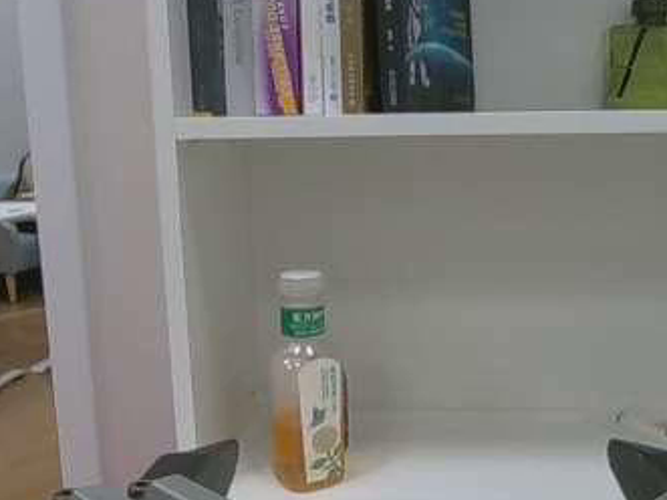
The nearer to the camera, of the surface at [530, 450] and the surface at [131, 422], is the surface at [530, 450].
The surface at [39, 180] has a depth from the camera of 32 inches.
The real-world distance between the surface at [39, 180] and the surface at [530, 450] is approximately 22 inches.
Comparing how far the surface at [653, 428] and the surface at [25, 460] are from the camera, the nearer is the surface at [653, 428].
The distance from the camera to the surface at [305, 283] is 28 inches.
